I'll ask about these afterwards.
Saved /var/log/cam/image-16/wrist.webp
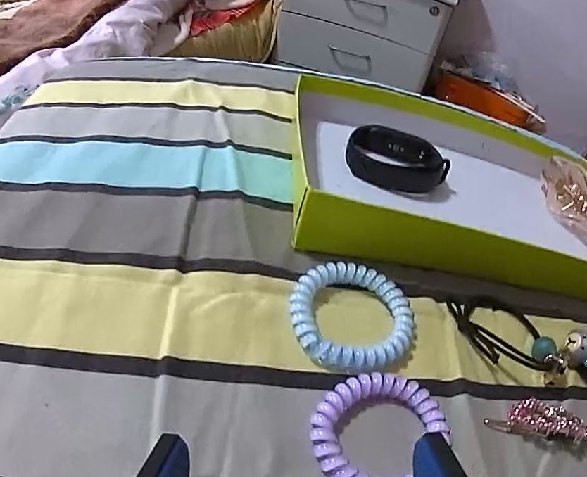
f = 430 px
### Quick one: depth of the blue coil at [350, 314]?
Around 0.180 meters

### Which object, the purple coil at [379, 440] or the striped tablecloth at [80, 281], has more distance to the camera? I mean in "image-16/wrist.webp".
The striped tablecloth

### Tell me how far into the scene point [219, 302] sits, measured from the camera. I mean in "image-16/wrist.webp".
Around 0.171 meters

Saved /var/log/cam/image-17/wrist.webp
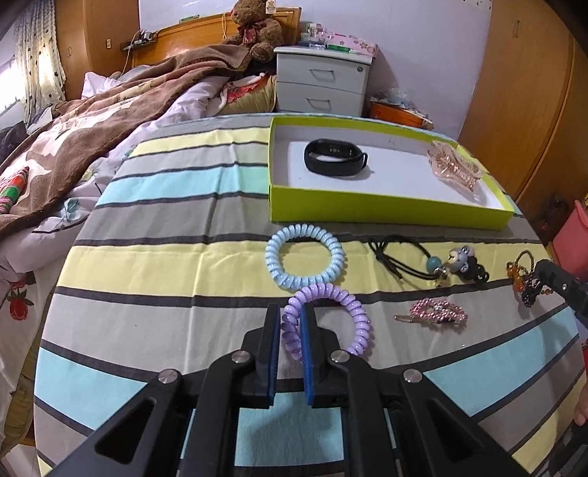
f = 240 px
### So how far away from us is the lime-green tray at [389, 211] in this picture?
Around 0.179 meters

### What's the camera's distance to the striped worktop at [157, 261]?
Around 0.153 meters

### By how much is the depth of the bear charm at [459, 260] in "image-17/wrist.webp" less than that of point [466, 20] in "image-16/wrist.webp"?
1.040 meters

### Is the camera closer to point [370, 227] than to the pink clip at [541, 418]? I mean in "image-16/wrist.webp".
No

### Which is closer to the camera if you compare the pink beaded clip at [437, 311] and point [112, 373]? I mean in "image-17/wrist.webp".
Point [112, 373]

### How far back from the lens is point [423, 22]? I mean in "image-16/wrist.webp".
Around 0.876 meters

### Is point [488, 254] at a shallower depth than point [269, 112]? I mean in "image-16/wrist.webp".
Yes

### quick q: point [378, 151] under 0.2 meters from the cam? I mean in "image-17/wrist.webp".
No

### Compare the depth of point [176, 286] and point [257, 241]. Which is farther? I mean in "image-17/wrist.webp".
Point [257, 241]

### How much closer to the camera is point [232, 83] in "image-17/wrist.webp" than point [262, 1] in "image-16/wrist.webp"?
0.197 meters

